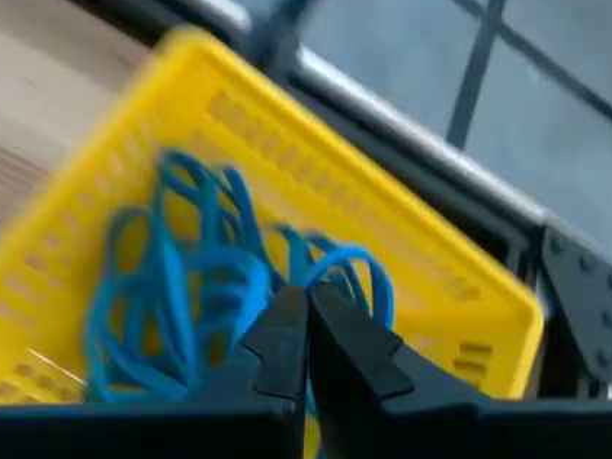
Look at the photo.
the spot at pixel (31, 344) depth	5.6 in.
the spot at pixel (355, 106) vs the yellow basket seen at (403, 230) nearer camera	The yellow basket seen at (403, 230).
camera-to-spot at pixel (314, 243) distance	7.1 in.
distance from the yellow basket seen at (403, 230) to the spot at pixel (528, 259)	3.6 in.
nearer item, the spot at pixel (372, 430) vs the spot at pixel (409, 161)	The spot at pixel (372, 430).
the spot at pixel (133, 92) vs the spot at pixel (528, 259) nearer camera	The spot at pixel (133, 92).
